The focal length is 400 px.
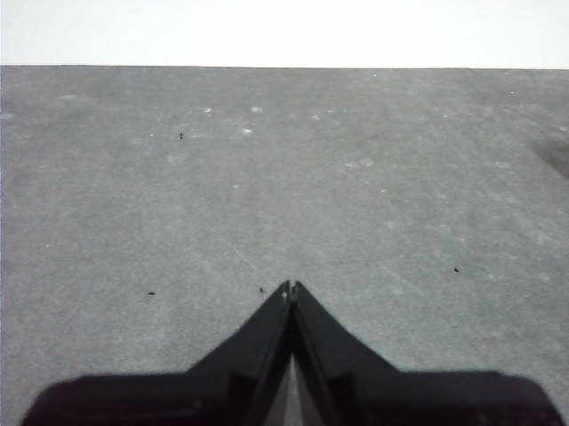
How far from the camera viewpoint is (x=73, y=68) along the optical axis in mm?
642

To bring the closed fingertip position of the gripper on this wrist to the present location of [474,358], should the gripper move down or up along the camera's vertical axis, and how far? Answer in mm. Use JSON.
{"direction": "down", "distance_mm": 60}

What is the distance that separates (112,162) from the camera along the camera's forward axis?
0.409 m

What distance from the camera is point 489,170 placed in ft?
1.435

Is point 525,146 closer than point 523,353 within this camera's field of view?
No

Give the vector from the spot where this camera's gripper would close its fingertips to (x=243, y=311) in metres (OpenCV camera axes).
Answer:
(-0.031, 0.037, 0.128)

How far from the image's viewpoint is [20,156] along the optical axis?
0.410m

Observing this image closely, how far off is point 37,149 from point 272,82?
13.89 inches

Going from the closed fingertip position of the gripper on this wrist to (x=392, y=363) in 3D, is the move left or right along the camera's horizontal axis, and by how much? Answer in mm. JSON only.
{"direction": "right", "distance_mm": 59}

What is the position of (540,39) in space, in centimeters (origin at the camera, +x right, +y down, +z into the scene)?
(46.4, -32.6, 75.5)

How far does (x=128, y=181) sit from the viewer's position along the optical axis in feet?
1.253

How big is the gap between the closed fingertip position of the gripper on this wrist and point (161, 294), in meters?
0.165

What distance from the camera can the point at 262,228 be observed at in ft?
1.092

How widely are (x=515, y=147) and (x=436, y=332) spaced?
33.1 centimetres

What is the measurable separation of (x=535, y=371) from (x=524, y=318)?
4.2 cm

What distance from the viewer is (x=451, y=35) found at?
2.382 ft

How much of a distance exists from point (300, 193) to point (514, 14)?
617mm

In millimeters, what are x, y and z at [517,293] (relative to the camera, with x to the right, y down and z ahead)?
(161, 57, 288)

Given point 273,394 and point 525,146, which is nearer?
point 273,394

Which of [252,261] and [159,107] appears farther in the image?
[159,107]

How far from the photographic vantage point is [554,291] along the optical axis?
291 mm

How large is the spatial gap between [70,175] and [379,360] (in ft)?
1.258

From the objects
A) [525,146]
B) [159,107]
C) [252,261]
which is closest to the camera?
[252,261]

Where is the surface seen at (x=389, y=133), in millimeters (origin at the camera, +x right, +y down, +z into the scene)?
(123, -100, 505)

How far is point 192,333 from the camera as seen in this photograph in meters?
0.246

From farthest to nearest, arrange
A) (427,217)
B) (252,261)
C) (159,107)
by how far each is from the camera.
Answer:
(159,107) > (427,217) > (252,261)

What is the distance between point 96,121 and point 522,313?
480 mm
